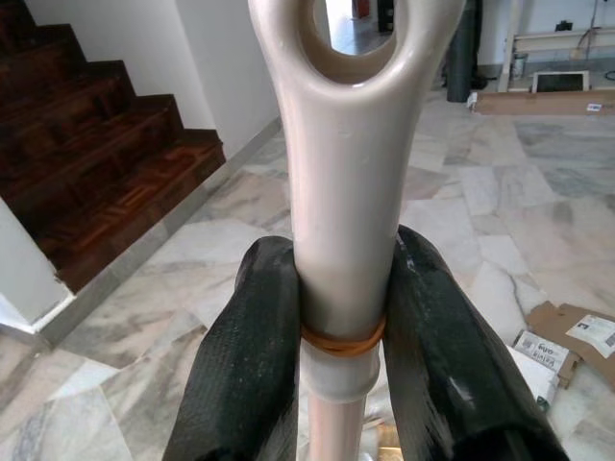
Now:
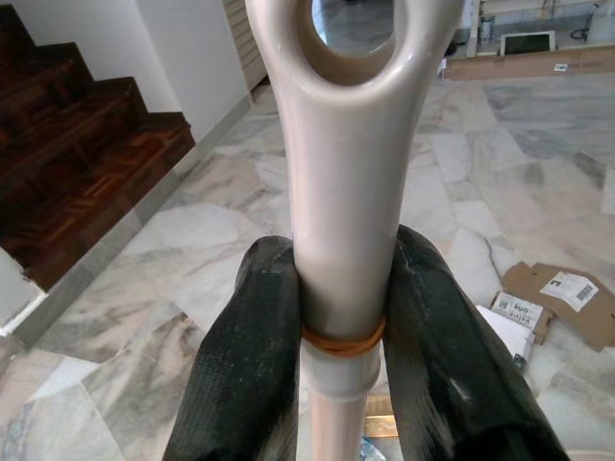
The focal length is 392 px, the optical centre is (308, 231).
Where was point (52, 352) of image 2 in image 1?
[74, 354]
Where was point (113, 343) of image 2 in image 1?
[133, 349]
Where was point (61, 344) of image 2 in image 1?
[84, 346]
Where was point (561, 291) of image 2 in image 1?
[589, 335]
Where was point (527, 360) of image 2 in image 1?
[550, 404]
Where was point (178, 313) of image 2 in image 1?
[198, 325]
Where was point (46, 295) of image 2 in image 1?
[74, 297]
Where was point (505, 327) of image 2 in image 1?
[528, 367]
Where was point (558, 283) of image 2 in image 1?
[586, 326]
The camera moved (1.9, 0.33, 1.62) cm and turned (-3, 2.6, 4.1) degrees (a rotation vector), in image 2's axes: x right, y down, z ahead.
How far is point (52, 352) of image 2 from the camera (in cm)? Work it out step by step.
In image 1: (74, 354)
Lens distortion: small
With the camera's turn undone = (74, 354) rotated by (3, -2.6, -4.1) degrees = (62, 352)
Shift in x = 62 - 52 = 10 px
Pixels from centre = 62 - 308 = -246 px
Depth = (focal length * move right - pixels from centre * move ahead) / shift = (392 * 1.9 - (-246) * 1.62) / 10 = (744.8 - (-398.52)) / 10 = 1143.32 / 10 = 114.3 cm
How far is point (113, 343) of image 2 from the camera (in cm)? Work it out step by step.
In image 1: (133, 349)
Lens distortion: small
With the camera's turn undone = (133, 349) rotated by (3, -2.6, -4.1) degrees = (122, 342)
Shift in x = 122 - 113 = 9 px, too small to triangulate
Estimated depth ≈ 110.9 cm
